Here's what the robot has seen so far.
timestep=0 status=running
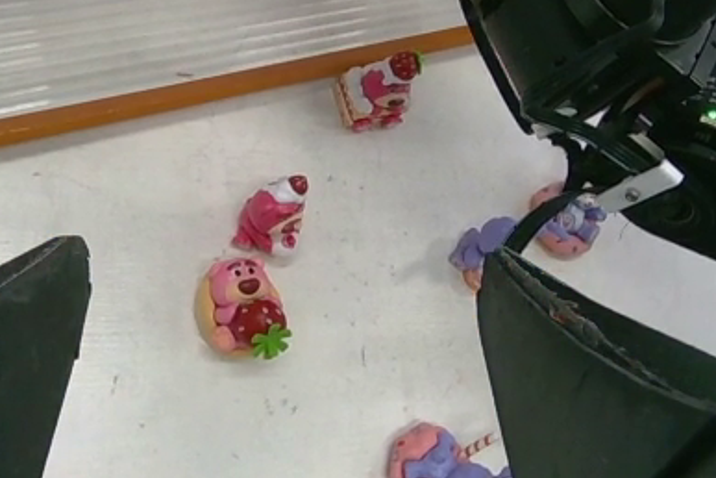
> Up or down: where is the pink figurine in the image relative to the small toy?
Up.
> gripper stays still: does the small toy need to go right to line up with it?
Yes.
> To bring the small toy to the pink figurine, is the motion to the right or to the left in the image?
Right.
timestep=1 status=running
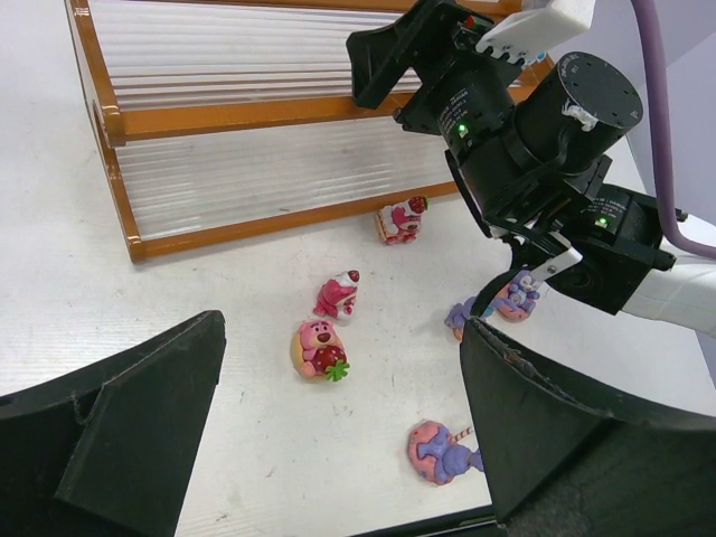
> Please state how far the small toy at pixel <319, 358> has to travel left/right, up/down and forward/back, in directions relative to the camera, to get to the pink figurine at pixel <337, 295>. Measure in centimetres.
Right: 1.6 centimetres, up: 5.9 centimetres, forward: 2.7 centimetres.
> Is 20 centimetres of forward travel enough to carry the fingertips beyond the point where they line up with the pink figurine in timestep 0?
No.
